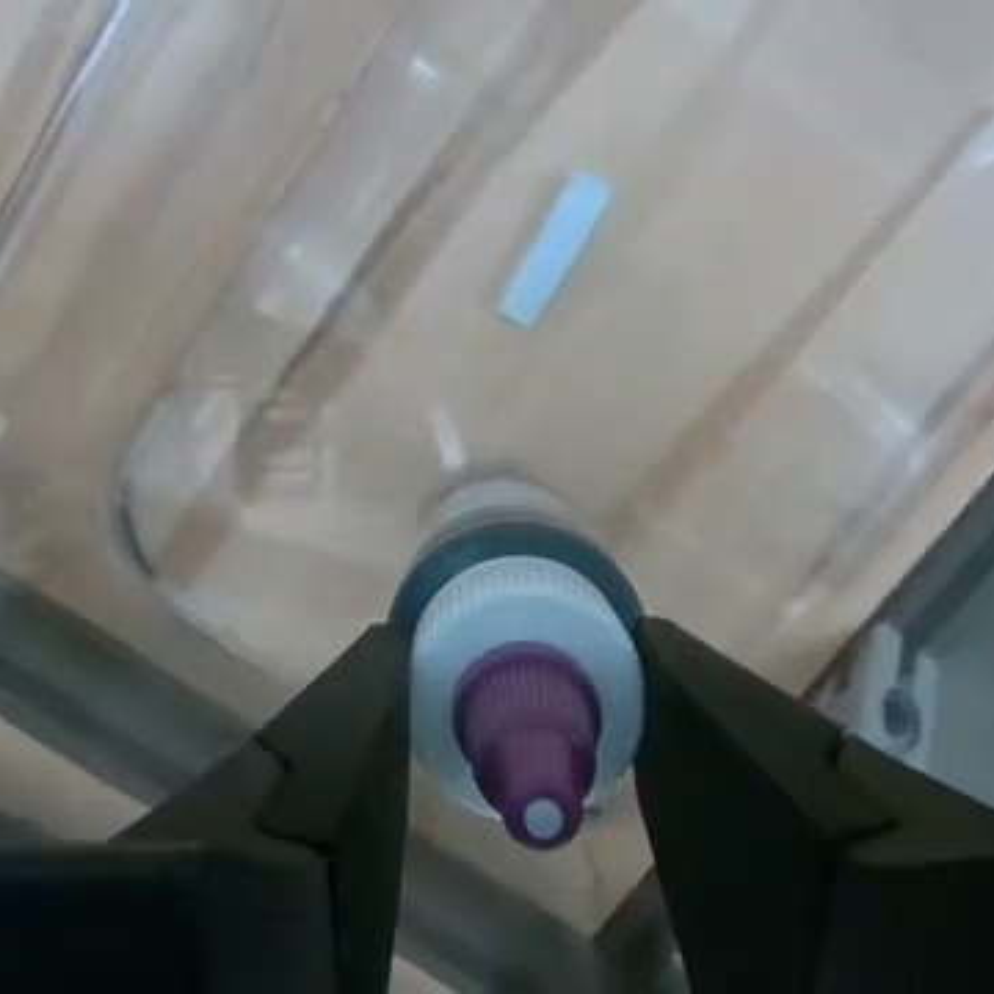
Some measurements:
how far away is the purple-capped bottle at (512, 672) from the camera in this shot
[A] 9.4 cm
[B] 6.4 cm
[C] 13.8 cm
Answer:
[A] 9.4 cm
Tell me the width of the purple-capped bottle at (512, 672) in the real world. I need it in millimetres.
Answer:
14 mm.
